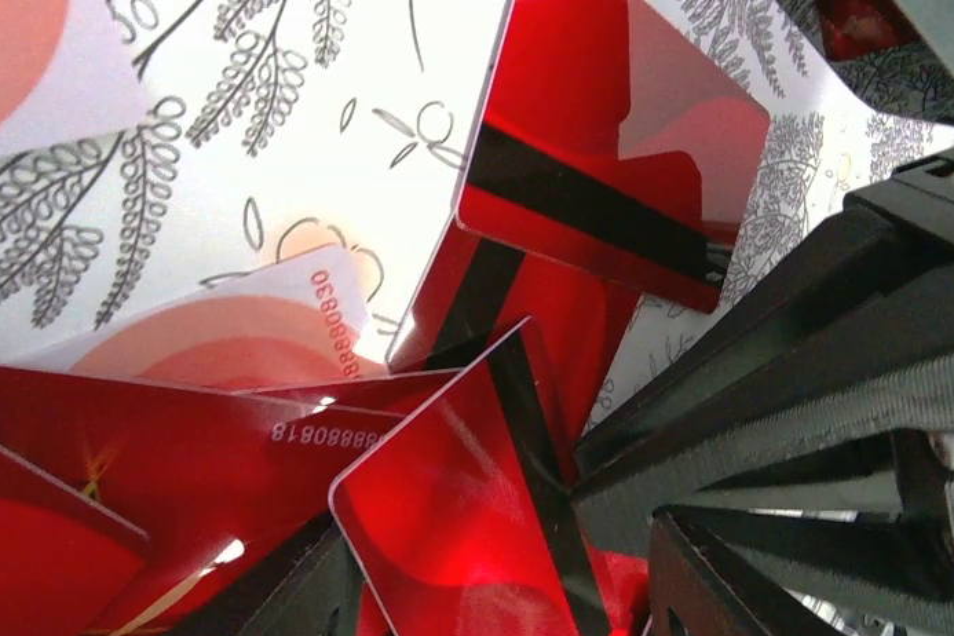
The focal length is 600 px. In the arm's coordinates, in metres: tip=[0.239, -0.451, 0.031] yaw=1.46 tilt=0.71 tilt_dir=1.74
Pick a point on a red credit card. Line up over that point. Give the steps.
Red credit card: pixel (624, 131)
Where the gripper would land: (446, 500)
Offset right in the image: about 0.048 m
Offset up in the image: about 0.065 m
Image right, in the arm's axes = (cos(yaw), sin(yaw)) = (cos(1.46), sin(1.46)) = (0.111, 0.994)
Image up, in the arm's axes = (-sin(yaw), cos(yaw)) = (-0.994, 0.111)
Move = offset right * image right + offset up * image up = 0.048 * (0.111, 0.994) + 0.065 * (-0.994, 0.111) = (-0.059, 0.055) m
Target = tip + move = (0.239, -0.451) + (-0.059, 0.055) = (0.180, -0.396) m
Length of the move = sqrt((-0.059)^2 + 0.055^2) = 0.081 m
Lined up already (within 0.02 m)? 0.081 >= 0.02, so no
